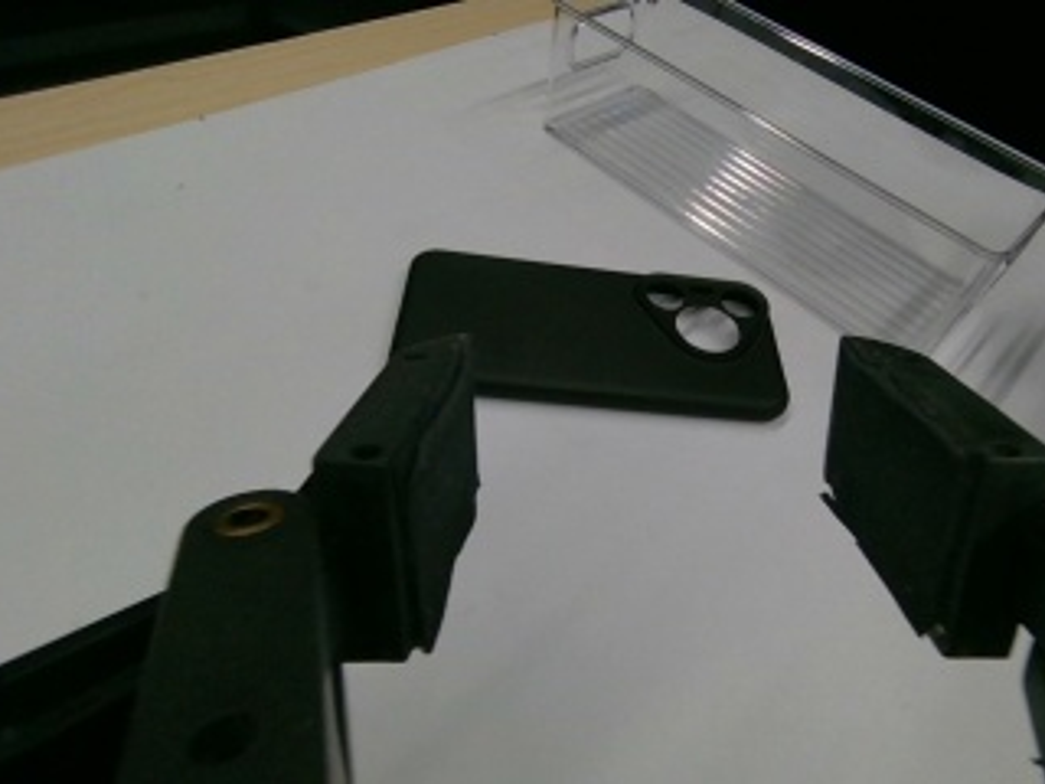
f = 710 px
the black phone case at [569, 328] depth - 30.0cm
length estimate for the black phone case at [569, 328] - 16.2cm
